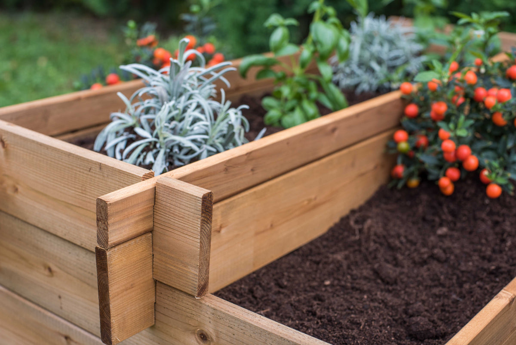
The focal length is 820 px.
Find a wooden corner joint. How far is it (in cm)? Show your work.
Position in the image: (182, 235)
Opposite edges: (178, 180), (185, 292)
Span in pixels = √((185 − 178)² + (292 − 180)²) = 112 px
Actual span ≈ 13.8 cm
Depth = focal length × actual span ÷ span in pixels = 820 × 13.8 ÷ 112 = 101.0 cm
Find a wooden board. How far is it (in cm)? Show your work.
Position in the image: (272, 153)
Opposite edges: (105, 199), (402, 108)
Span in pixels = √((402 − 105)² + (199 − 108)²) = 311 px
Actual span ≈ 46.3 cm
Depth = focal length × actual span ÷ span in pixels = 820 × 46.3 ÷ 311 = 122.1 cm
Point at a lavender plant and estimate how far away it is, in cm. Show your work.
Position in the image: (173, 116)
Opposite edges: (95, 147), (245, 105)
Span in pixels = √((245 − 95)² + (147 − 105)²) = 156 px
Actual span ≈ 23.3 cm
Depth = focal length × actual span ÷ span in pixels = 820 × 23.3 ÷ 156 = 122.5 cm
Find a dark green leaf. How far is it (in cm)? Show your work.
Position in the image: (255, 62)
Opposite edges: (240, 66), (275, 59)
Span in pixels = √((275 − 240)² + (66 − 59)²) = 36 px
Actual span ≈ 6.3 cm
Depth = focal length × actual span ÷ span in pixels = 820 × 6.3 ÷ 36 = 143.5 cm
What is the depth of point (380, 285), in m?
1.23
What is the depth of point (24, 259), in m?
1.19
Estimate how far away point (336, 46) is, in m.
1.41
